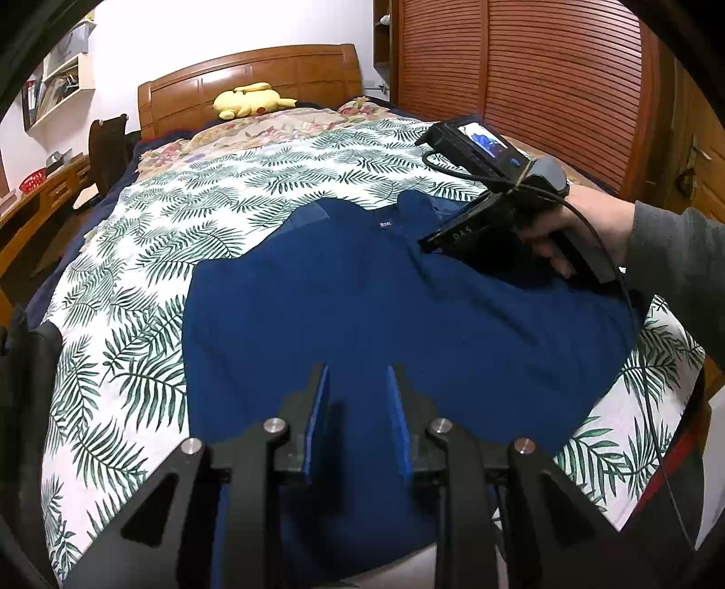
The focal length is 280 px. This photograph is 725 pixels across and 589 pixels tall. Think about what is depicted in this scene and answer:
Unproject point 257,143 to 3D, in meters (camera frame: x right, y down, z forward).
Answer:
(-0.427, -0.655, 0.969)

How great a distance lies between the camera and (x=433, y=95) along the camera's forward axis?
3.710 ft

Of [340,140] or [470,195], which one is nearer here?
[470,195]

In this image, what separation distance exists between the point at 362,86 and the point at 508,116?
1.231 meters

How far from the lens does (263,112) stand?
48.82 inches

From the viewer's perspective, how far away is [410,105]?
1333 millimetres

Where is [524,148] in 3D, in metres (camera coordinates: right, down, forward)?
(0.481, -0.446, 0.620)

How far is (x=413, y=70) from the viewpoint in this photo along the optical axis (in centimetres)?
115.7

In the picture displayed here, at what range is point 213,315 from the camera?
218 millimetres

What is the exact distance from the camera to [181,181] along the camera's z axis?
2.031 feet

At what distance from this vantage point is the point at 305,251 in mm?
278

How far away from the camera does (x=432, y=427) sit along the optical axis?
0.078 metres

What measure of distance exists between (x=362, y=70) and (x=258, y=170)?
1689 mm

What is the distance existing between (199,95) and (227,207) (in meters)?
1.479

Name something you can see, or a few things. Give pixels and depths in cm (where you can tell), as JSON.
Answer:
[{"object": "navy garment", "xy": [362, 317]}, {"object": "yellow plush toy", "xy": [249, 101], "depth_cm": 117.1}]

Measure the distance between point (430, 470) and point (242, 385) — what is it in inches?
5.53

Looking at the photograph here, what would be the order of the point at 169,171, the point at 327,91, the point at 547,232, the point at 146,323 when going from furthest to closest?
the point at 327,91 → the point at 169,171 → the point at 146,323 → the point at 547,232

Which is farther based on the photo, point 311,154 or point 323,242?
point 311,154
